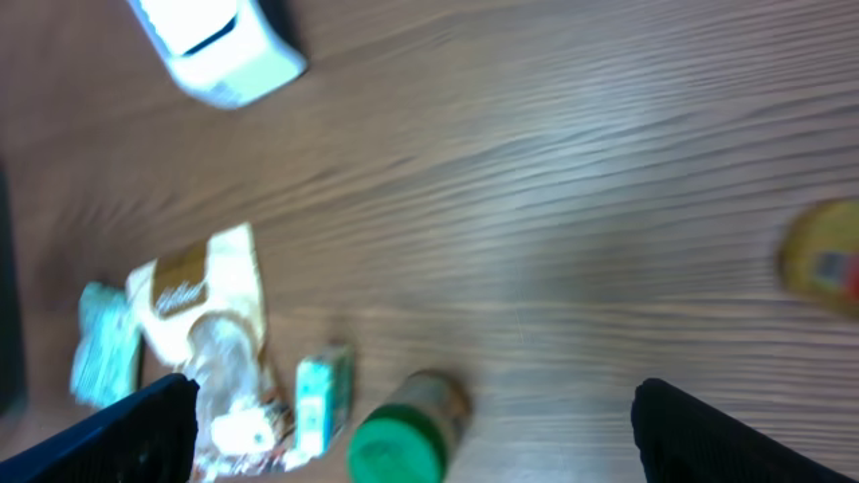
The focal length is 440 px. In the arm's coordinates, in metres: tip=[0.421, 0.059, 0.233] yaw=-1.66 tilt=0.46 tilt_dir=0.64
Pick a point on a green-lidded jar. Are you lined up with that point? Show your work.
Green-lidded jar: pixel (407, 440)
Spot straight below the gripper: (530, 259)
Offset right in the picture ≈ -0.064 m
Offset up in the picture ≈ -0.106 m
Picture right, in the arm's axes = (cos(yaw), sin(yaw)) = (cos(-1.66), sin(-1.66)) = (-0.089, -0.996)
Picture up, in the arm's axes = (-sin(yaw), cos(yaw)) = (0.996, -0.089)
Move = offset right × picture right + offset up × picture up = -0.064 × (-0.089, -0.996) + (-0.106) × (0.996, -0.089) = (-0.100, 0.073) m
Goal = tip + move = (0.421, 0.059) + (-0.100, 0.073) = (0.321, 0.132) m
Length of the move = √((-0.100)² + 0.073²) = 0.124 m
Lined up (within 0.02 m)? 0.124 ≥ 0.02, so no
